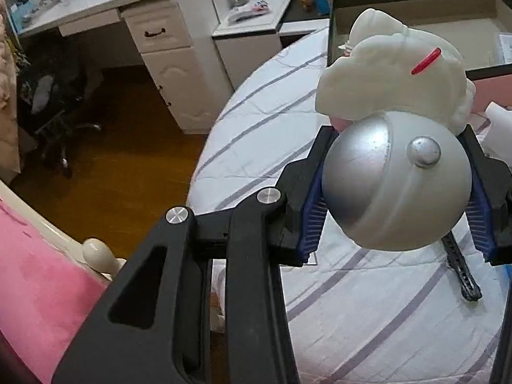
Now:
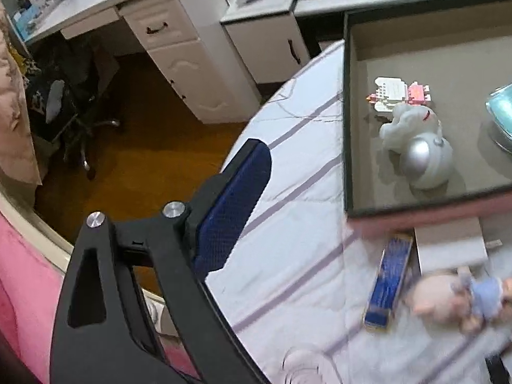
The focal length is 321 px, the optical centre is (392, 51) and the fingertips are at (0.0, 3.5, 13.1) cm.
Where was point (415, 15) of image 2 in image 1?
[381, 4]
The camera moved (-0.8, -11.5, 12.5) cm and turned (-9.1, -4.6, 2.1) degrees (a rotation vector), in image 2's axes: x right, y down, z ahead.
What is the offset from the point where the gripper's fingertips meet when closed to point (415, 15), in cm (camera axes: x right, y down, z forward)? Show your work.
Same point in image 1: (381, 4)
Lens distortion: small
Corrected for the turn = (381, 4) rotated by (9.1, 4.6, -2.1) degrees = (404, -50)
Shift in y = -50 - 15 = -65 px
Pixels from centre = -50 - 51 = -101 px
Depth = (focal length * move down - pixels from centre * move ahead) / shift = (321 * (-11.5) - (-101) * 12.5) / (-65) = (-3691.5 - (-1262.5)) / (-65) = -2429 / (-65) = 37.4 cm
Right of the camera = (x - centre x) * depth / focal length = (415 - 392) * 37.4 / 321 = 2.7 cm
Down from the camera = (y - centre y) * depth / focal length = (15 - 51) * 37.4 / 321 = -4.2 cm
From the fingertips = (right, down, depth) - fingertips = (2.7, -4.2, 37.4) - (0.0, 3.5, 13.1) = (2.7, -7.7, 24.3) cm
If I closed now, would that point be between the fingertips? no
